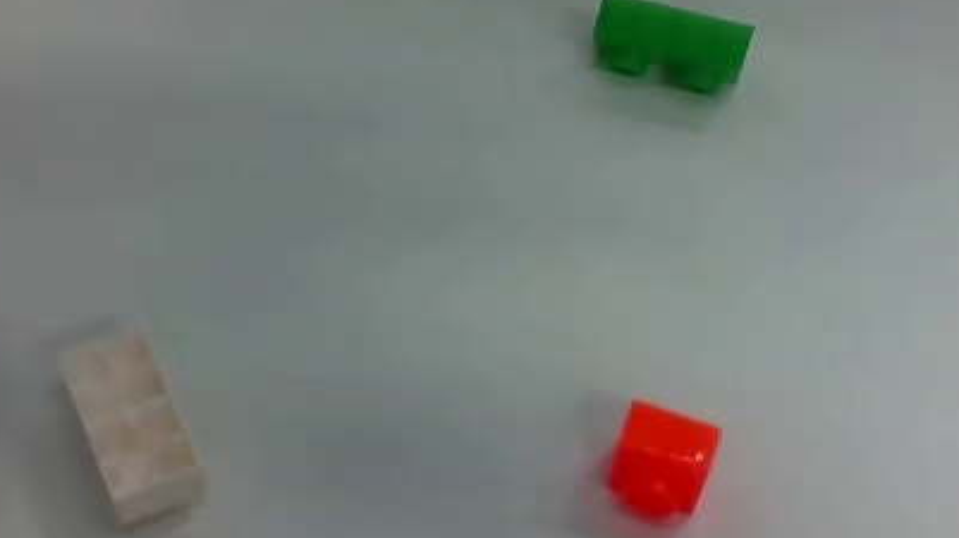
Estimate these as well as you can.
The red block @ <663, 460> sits 10 in from the camera.
